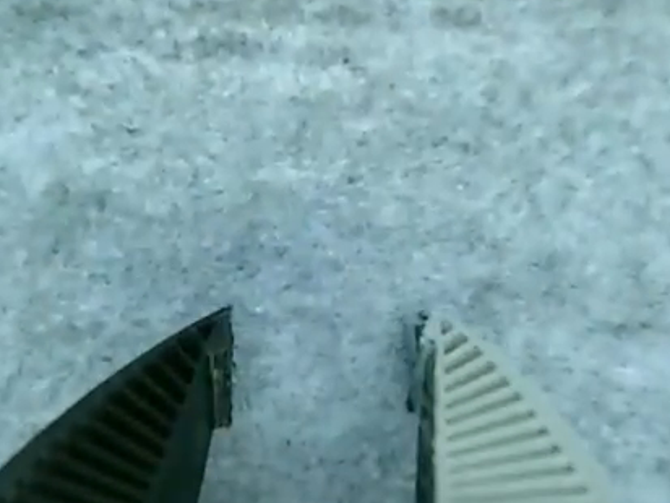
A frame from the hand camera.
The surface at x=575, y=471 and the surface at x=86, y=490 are 6.1 cm apart.
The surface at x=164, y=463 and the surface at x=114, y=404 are 1.4 cm apart.
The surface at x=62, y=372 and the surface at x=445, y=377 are 8.4 cm apart.
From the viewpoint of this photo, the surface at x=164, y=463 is 9.8 cm away.
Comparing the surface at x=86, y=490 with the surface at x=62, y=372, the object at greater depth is the surface at x=62, y=372.
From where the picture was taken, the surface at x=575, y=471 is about 9.6 cm away.
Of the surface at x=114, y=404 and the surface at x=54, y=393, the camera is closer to the surface at x=114, y=404.
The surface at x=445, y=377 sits 11.4 cm from the camera.
